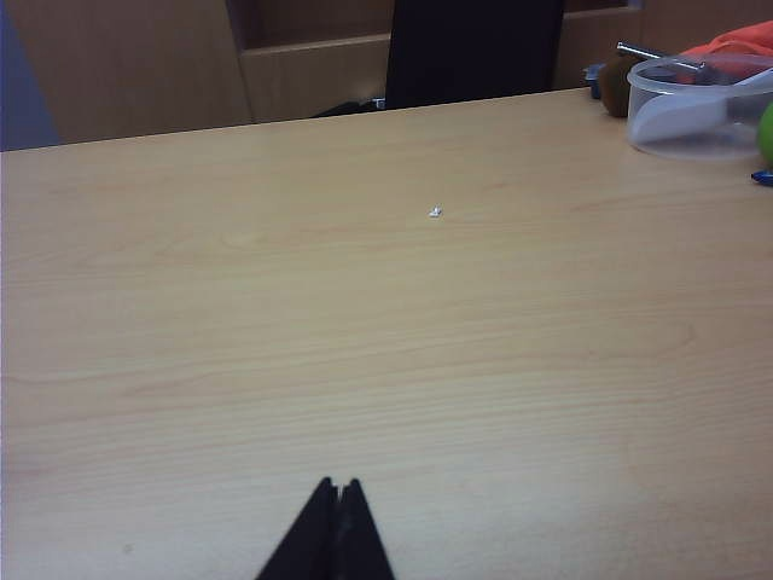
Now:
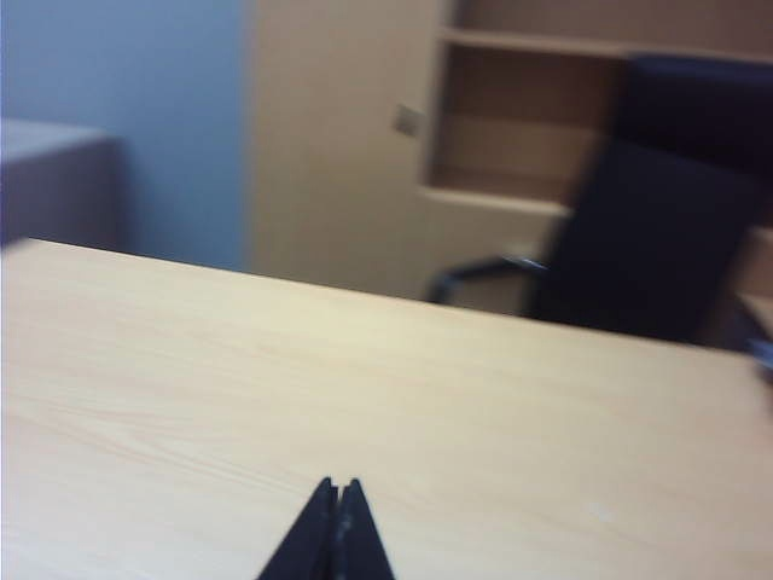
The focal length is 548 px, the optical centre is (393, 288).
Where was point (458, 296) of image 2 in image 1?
hidden
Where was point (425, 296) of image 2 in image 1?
hidden
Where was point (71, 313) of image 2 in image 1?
out of view
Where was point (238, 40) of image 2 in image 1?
out of view
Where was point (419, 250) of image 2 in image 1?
[263, 119]
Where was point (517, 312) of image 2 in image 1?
hidden
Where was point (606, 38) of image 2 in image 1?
out of view
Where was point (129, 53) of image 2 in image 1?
out of view
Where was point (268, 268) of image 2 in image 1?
hidden
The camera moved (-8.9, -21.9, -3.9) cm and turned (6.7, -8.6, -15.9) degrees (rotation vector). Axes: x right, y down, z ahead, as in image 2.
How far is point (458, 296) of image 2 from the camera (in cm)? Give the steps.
Same point in image 1: hidden, so can't triangulate
Depth by eye ≈ 164.7 cm
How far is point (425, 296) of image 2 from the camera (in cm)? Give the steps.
Same point in image 1: hidden, so can't triangulate
Depth by eye ≈ 167.9 cm
